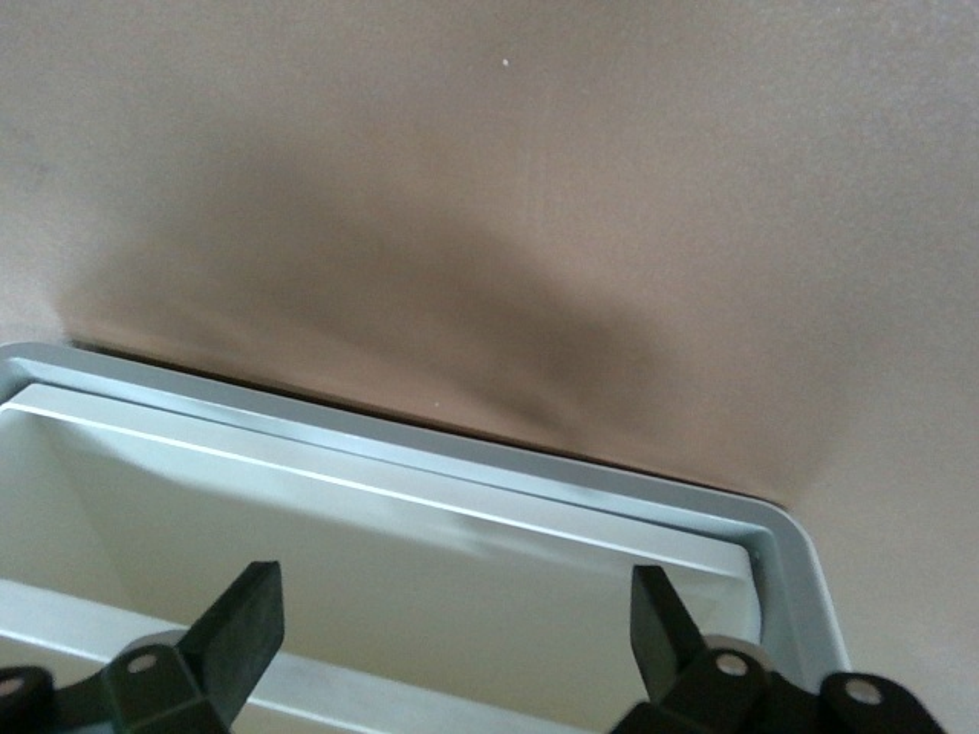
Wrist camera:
Please check if the fingers are aligned to the drawer at pixel (461,490) within 0.97 centimeters. no
Tell me how much farther the gripper must advance to line up with the drawer at pixel (461,490). 2.9 centimeters
